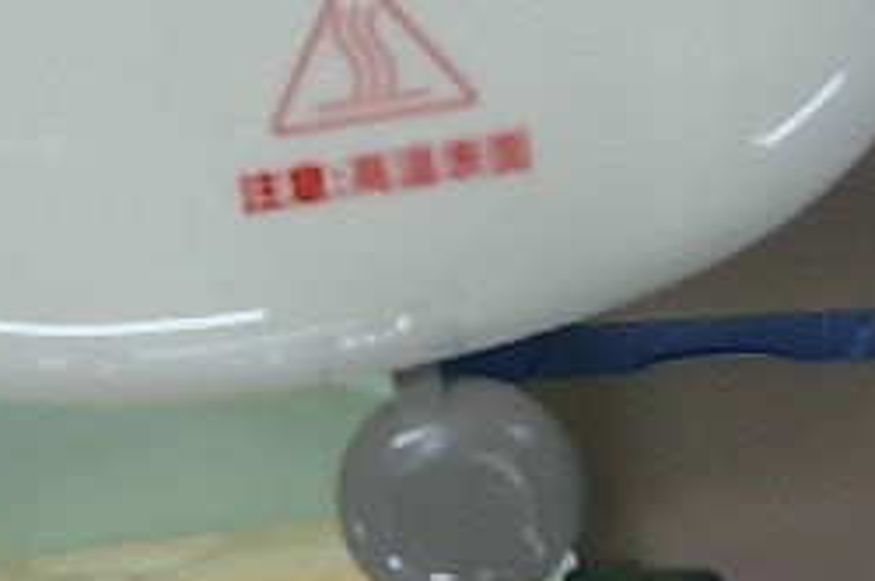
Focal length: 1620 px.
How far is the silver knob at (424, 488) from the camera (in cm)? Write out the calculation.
Physical size ≈ 2.5 cm
Opposite edges: (336, 470), (583, 522)
Size in the image = sqrt((583 - 336)^2 + (522 - 470)^2) = 252 px
Distance from the camera = focal length * physical size / size in the image = 1620 * 2.5 / 252 = 16.1 cm
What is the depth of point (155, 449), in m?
0.300
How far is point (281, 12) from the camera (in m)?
0.140
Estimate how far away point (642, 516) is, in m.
0.309
